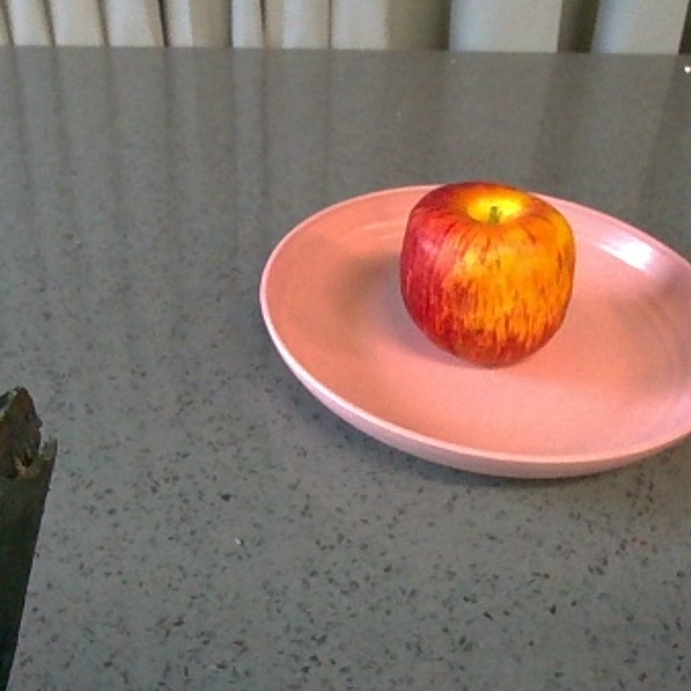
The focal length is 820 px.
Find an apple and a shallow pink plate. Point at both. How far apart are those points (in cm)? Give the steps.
Apple: pixel (487, 262), depth ≈ 30.6 cm
Shallow pink plate: pixel (636, 369), depth ≈ 33.6 cm
Gap in the image plane ≈ 8.3 cm
Depth gap = 33.6 − 30.6 = 3.0 cm
Total distance = √(gap in the image plane² + depth gap²) = √(8.3² + 3.0²) = 8.8 cm
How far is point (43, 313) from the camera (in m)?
0.38
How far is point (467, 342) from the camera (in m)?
0.32
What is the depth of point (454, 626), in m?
0.24
